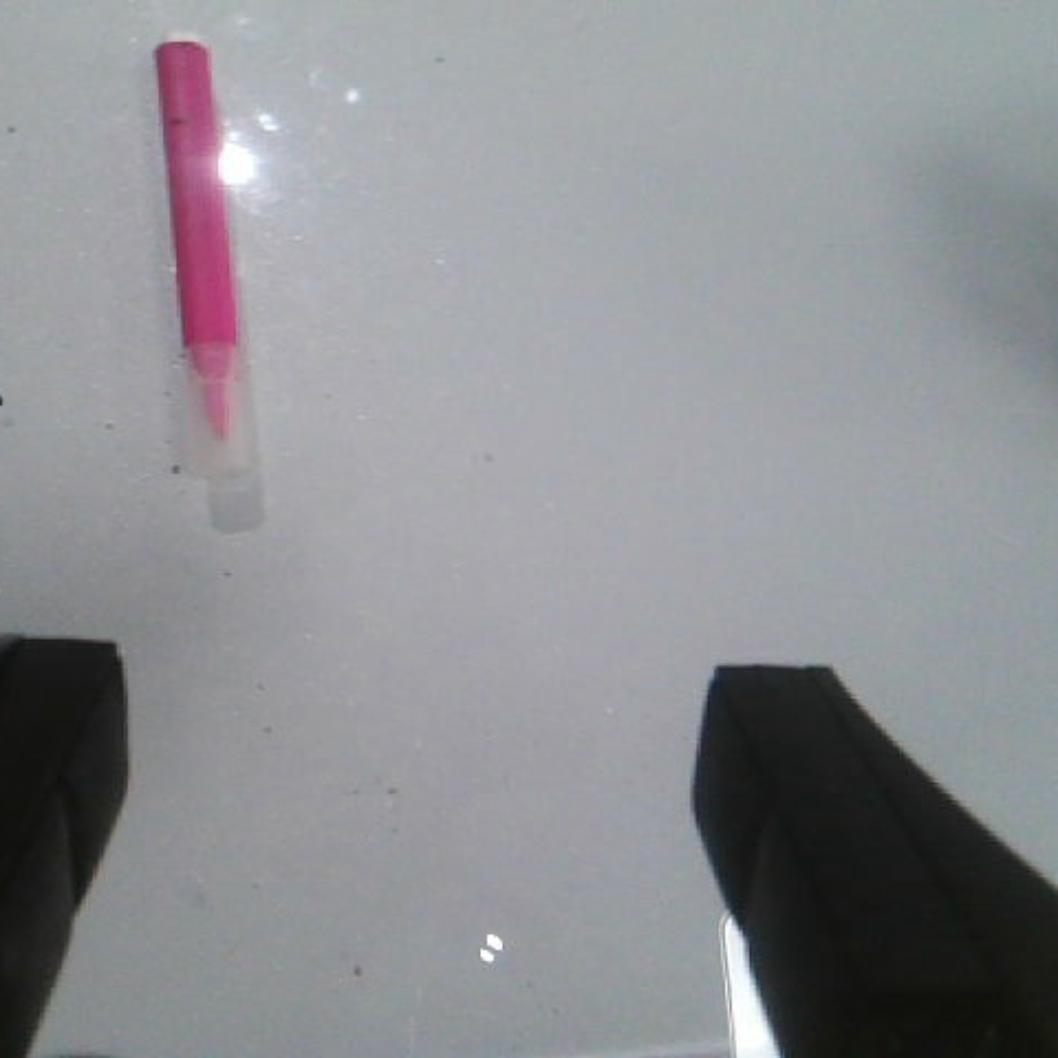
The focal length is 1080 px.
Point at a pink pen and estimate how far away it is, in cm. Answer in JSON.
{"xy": [186, 65], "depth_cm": 31.5}
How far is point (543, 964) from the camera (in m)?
0.277
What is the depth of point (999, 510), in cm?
31.1
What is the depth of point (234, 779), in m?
0.283
